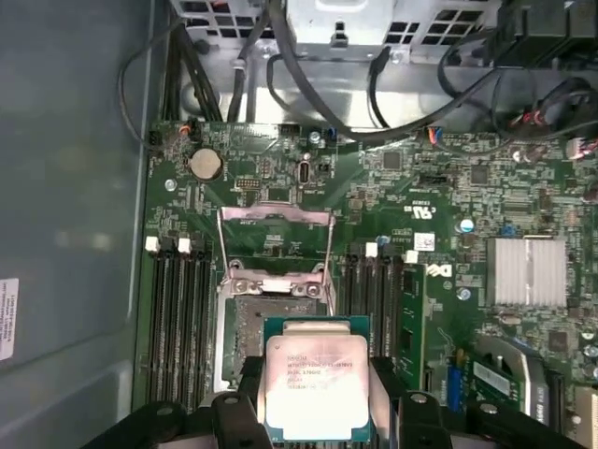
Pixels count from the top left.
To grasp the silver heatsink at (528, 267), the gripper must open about 4.7 cm.
